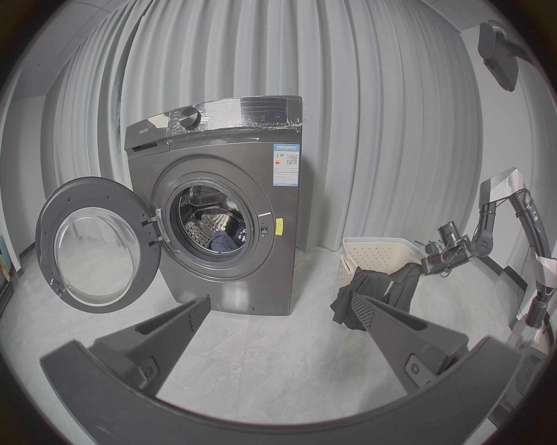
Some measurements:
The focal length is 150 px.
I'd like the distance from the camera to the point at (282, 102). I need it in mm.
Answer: 312
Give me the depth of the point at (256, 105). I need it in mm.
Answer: 315
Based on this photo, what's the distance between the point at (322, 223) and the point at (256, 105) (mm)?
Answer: 957
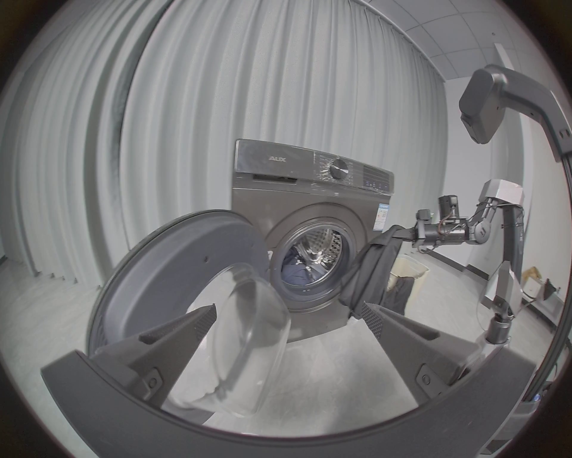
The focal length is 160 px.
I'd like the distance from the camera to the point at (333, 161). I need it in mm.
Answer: 416
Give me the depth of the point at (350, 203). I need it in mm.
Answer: 490
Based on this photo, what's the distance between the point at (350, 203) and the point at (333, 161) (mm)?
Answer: 154
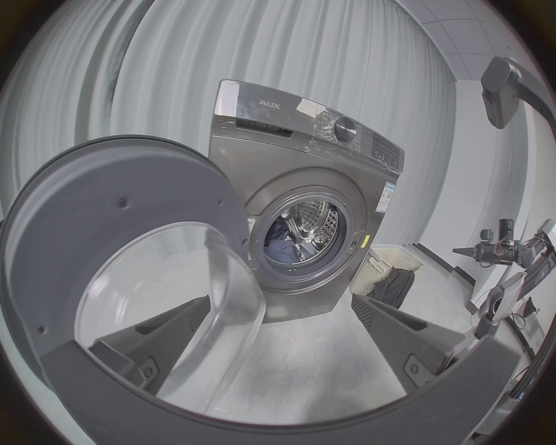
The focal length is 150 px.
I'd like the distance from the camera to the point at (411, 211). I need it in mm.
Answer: 1459
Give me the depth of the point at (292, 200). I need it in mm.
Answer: 378
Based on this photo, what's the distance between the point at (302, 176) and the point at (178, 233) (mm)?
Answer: 302
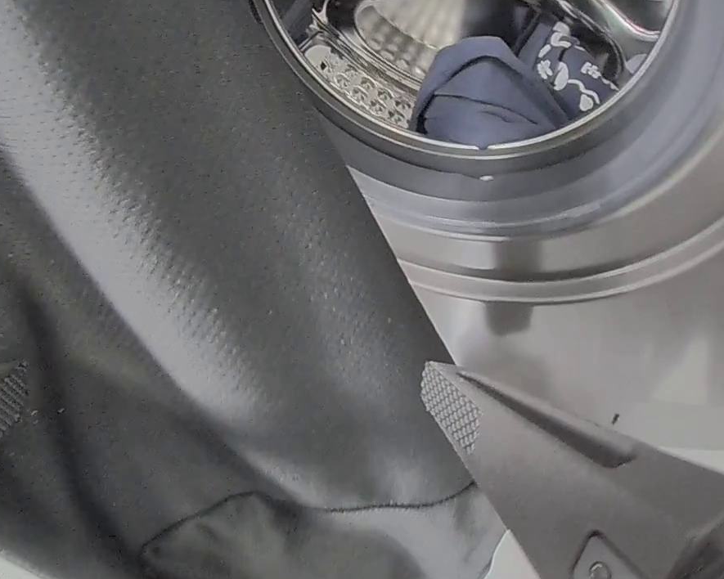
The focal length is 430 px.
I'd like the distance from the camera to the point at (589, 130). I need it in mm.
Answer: 286
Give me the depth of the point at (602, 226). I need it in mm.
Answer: 269
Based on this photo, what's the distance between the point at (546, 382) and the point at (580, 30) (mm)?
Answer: 364
